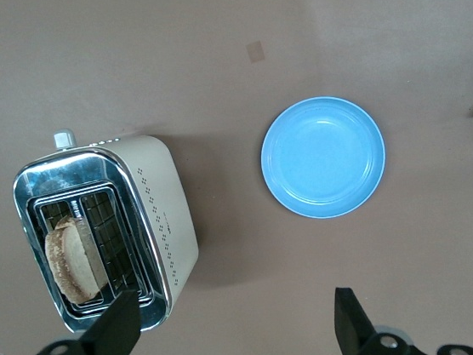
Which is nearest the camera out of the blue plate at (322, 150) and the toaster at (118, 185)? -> the toaster
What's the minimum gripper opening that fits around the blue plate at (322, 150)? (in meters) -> 0.201 m
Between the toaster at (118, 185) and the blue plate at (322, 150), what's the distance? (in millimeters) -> 317 mm
